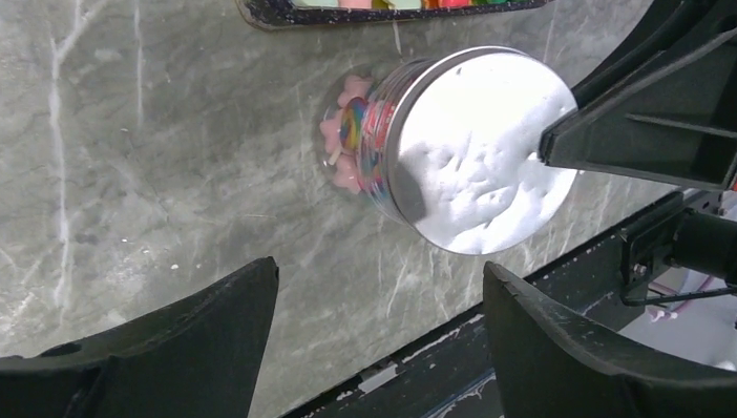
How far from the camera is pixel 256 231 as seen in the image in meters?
0.24

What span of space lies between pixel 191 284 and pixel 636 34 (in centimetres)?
24.1

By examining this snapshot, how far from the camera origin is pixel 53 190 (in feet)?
0.64

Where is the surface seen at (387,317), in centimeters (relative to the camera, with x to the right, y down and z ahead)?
(1.4, 7.4, 30.6)

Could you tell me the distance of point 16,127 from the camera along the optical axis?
0.606ft

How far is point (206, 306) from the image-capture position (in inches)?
3.99

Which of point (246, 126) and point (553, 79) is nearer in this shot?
point (553, 79)

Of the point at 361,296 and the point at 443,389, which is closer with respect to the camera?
the point at 361,296

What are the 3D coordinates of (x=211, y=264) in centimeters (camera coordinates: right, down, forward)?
(-8.0, 2.8, 23.7)

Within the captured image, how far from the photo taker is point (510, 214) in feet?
0.61

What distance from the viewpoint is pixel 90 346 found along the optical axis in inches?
3.16

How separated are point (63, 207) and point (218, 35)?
10.1 cm

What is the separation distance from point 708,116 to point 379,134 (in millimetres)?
139

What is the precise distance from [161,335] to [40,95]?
0.501ft

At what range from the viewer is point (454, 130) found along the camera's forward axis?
0.543 ft

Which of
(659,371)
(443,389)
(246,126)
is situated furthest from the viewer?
(443,389)

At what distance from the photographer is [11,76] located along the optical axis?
0.18m

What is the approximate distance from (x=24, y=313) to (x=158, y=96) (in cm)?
10.9

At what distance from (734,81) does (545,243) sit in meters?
0.22

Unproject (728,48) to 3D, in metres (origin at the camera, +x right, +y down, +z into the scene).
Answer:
(0.143, -0.064, 0.171)

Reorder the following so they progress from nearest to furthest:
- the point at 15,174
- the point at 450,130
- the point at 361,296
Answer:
the point at 450,130, the point at 15,174, the point at 361,296

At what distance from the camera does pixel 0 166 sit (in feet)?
0.61

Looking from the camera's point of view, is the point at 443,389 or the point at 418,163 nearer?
the point at 418,163
